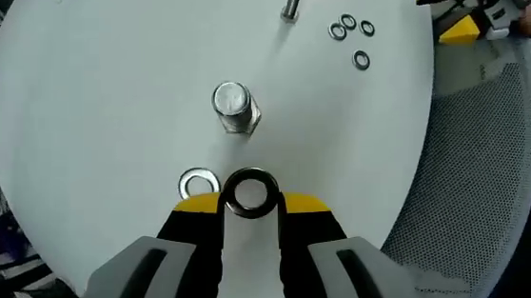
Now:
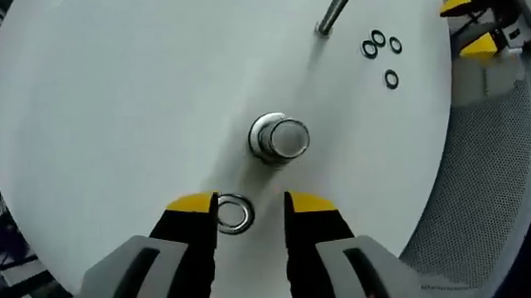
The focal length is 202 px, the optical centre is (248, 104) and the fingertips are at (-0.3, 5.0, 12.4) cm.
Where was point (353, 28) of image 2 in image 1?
[321, 12]
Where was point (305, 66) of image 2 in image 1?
[271, 48]
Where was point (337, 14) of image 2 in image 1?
out of view
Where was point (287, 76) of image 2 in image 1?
[253, 57]
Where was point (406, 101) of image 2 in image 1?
[379, 83]
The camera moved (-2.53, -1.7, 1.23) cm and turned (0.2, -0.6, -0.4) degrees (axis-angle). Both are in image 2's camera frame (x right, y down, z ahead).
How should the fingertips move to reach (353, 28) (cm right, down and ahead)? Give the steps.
In image 1: (321, 12)
Lens distortion: too large to triangulate
Estimated depth ~ 16.9 cm
Right of the camera ~ 10.3 cm
Down from the camera ~ -7.5 cm
From the fingertips = (right, down, depth) - fingertips = (10.3, -7.5, 16.9) - (-0.3, 5.0, 12.4) = (10.6, -12.5, 4.5) cm
Between the fingers? no
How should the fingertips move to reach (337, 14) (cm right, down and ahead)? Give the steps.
In image 1: out of view, so can't triangulate
Estimated depth ~ 13.3 cm
Right of the camera ~ 6.8 cm
Down from the camera ~ -6.9 cm
From the fingertips = (right, down, depth) - fingertips = (6.8, -6.9, 13.3) - (-0.3, 5.0, 12.4) = (7.1, -11.9, 0.9) cm
Between the fingers? no
